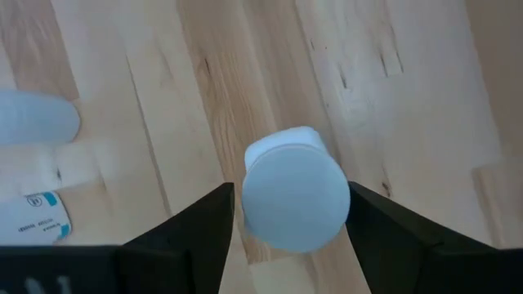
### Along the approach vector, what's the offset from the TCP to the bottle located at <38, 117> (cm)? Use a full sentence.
The approach-axis offset between the TCP and the bottle located at <38, 117> is 6.1 cm.

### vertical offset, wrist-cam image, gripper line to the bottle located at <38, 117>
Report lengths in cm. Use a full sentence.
Seen from the wrist camera, the bottle located at <38, 117> sits off the gripper axis vertically, at 1.8 cm up.

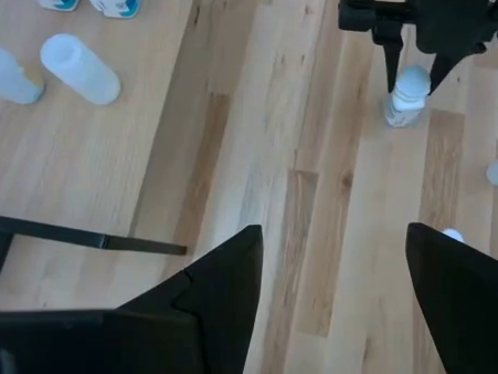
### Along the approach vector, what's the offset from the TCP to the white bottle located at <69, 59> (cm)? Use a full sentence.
The approach-axis offset between the TCP and the white bottle located at <69, 59> is 18.2 cm.

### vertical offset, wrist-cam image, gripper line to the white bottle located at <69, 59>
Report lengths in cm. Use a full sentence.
Seen from the wrist camera, the white bottle located at <69, 59> sits off the gripper axis vertically, at 4.9 cm up.

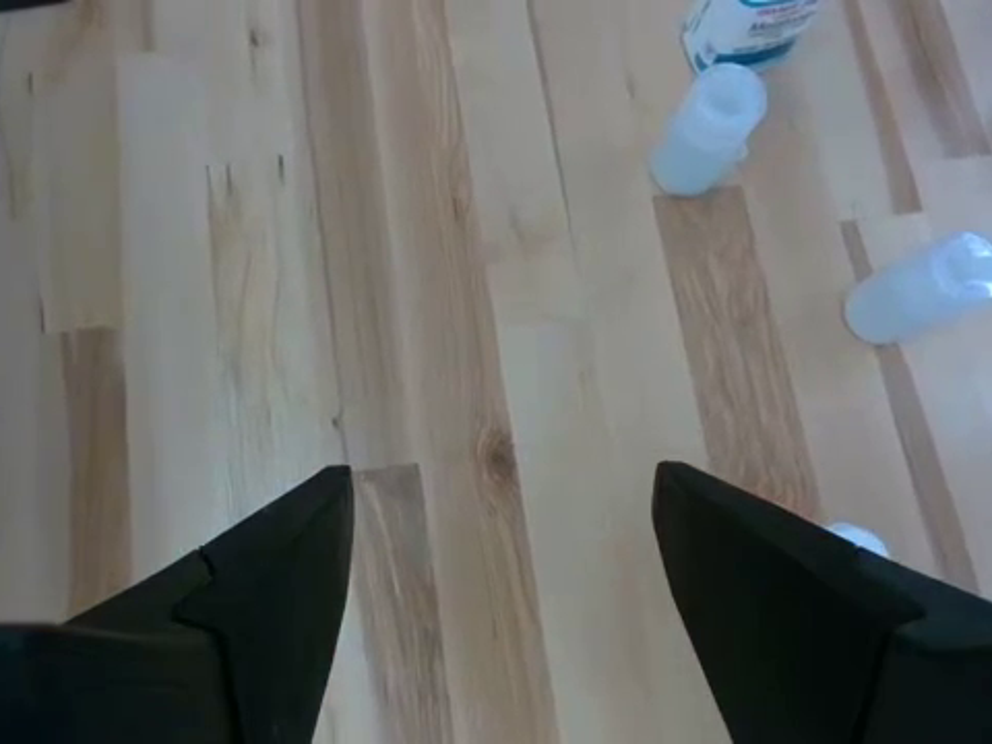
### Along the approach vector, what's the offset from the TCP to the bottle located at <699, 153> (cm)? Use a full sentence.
The approach-axis offset between the TCP and the bottle located at <699, 153> is 21.7 cm.

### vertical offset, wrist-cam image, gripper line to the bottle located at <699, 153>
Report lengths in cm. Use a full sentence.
Seen from the wrist camera, the bottle located at <699, 153> sits off the gripper axis vertically, at 4.9 cm up.

